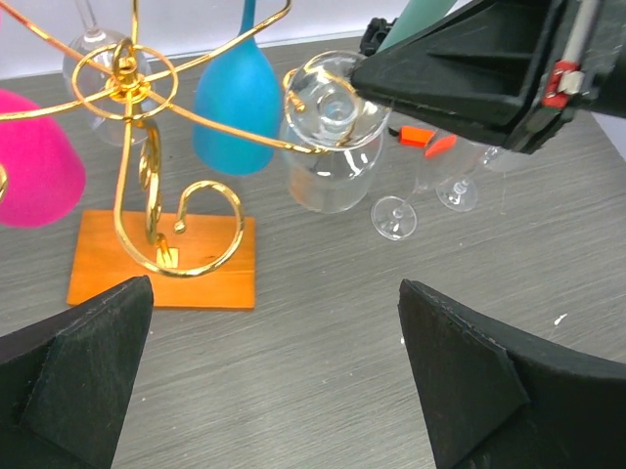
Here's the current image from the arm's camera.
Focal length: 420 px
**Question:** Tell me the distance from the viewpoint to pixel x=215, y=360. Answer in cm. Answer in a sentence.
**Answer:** Along the camera's viewing axis, pixel x=215, y=360 is 48.1 centimeters out.

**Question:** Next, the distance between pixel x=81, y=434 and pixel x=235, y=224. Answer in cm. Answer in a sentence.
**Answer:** The distance from pixel x=81, y=434 to pixel x=235, y=224 is 44.5 centimeters.

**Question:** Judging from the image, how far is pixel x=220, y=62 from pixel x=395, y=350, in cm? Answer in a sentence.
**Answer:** The distance of pixel x=220, y=62 from pixel x=395, y=350 is about 38.8 centimeters.

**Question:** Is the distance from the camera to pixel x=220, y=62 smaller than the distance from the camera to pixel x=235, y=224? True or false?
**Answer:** true

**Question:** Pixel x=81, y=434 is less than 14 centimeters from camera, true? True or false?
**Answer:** true

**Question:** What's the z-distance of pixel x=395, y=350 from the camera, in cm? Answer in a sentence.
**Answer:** In camera coordinates, pixel x=395, y=350 has a depth of 53.2 centimeters.

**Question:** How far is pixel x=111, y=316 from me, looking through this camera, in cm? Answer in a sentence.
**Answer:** From the viewpoint of this photo, pixel x=111, y=316 is 11.0 centimeters away.

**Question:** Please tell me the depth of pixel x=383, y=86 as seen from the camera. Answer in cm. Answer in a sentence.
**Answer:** Pixel x=383, y=86 has a depth from the camera of 21.3 centimeters.

